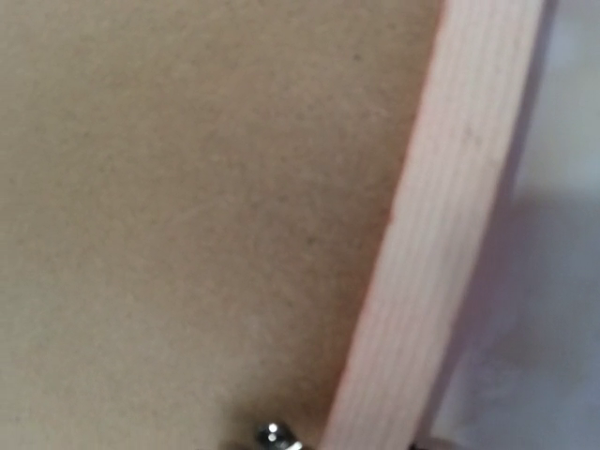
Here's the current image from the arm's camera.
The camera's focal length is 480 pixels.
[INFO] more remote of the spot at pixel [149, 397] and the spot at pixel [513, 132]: the spot at pixel [149, 397]
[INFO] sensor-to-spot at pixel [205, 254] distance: 4.2 inches
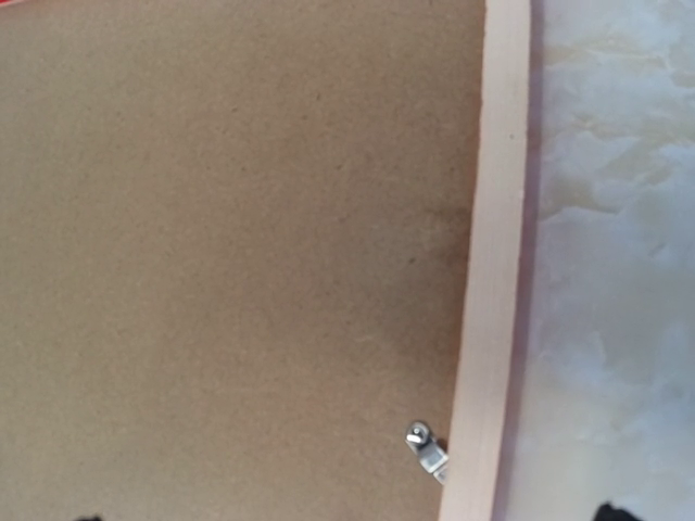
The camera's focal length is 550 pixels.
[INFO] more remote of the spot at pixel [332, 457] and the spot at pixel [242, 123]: the spot at pixel [242, 123]
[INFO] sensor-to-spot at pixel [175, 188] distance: 8.6 inches
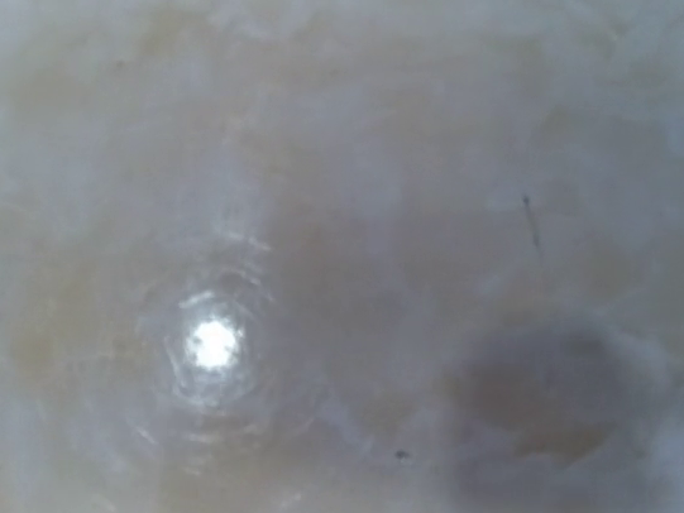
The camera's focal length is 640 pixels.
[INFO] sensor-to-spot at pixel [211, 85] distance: 6.0 inches
